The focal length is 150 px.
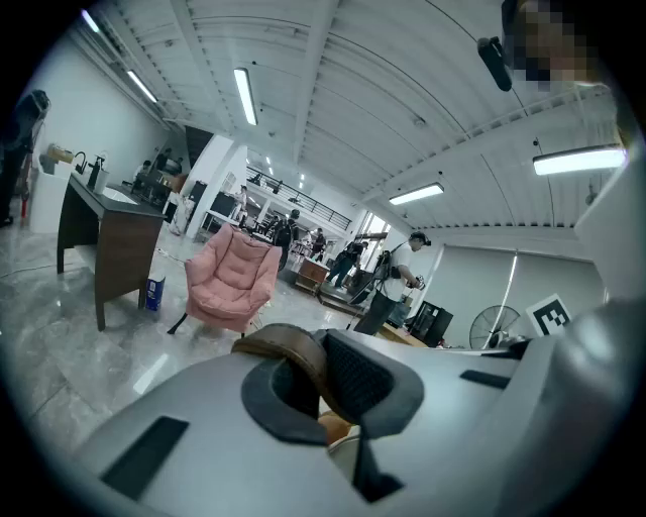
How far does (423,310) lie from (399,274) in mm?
1192

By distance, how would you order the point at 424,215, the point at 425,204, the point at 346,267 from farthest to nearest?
the point at 346,267, the point at 424,215, the point at 425,204

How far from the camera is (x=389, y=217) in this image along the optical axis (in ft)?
12.872

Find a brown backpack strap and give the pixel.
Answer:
(293, 348)

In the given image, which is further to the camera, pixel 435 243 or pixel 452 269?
pixel 435 243

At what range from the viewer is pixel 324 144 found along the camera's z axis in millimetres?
2468

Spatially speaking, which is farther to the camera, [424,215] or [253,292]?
[424,215]

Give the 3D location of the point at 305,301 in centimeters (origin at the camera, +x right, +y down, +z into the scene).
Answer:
(-34.3, 86.8, 291.1)

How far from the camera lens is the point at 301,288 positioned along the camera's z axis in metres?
3.489

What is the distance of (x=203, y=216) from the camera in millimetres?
2932

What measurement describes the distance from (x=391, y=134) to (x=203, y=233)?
4.072m

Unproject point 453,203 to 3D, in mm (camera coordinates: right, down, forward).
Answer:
(2353, -970, 2160)

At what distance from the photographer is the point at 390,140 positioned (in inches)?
68.10

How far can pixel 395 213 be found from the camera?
3.855m

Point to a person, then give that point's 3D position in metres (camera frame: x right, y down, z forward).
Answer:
(394, 283), at (0.831, 0.303, 1.667)

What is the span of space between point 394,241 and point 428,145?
3595 mm

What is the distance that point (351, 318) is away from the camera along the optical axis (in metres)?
3.139

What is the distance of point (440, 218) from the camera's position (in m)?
2.837

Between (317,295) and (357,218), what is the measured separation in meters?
3.362
